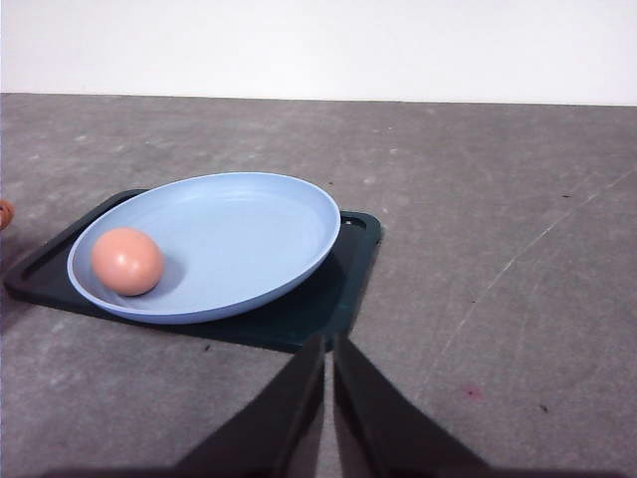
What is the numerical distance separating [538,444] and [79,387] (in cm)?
25.1

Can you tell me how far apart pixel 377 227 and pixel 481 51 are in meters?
0.410

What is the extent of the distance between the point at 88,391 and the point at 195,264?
11.8 centimetres

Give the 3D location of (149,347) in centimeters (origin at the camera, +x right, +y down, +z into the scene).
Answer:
(-11.2, 6.9, 28.7)

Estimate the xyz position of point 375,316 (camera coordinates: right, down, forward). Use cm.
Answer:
(3.3, 5.3, 30.2)

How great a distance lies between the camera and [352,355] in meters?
0.108

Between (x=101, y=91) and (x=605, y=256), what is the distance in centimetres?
81.5

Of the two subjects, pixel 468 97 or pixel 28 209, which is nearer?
pixel 28 209

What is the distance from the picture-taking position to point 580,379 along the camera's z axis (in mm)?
253

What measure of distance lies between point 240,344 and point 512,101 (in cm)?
57.5

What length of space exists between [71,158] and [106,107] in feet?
0.715

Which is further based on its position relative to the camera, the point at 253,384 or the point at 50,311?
the point at 50,311

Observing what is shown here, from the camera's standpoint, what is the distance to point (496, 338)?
28.2 centimetres

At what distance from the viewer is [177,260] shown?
353 mm

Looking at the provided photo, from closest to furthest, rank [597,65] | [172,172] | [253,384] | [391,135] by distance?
[253,384]
[172,172]
[391,135]
[597,65]

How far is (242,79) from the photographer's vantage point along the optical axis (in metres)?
0.740

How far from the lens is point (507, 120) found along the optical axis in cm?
60.9

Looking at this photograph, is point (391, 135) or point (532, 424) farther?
point (391, 135)

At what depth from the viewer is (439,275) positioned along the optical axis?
0.336 meters

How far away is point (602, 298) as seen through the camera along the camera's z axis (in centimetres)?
30.9

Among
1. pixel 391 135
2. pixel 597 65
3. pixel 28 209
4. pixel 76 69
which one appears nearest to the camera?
pixel 28 209

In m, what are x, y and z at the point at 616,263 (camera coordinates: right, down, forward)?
(0.218, 0.019, 0.340)

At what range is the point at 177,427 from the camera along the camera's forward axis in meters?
0.237
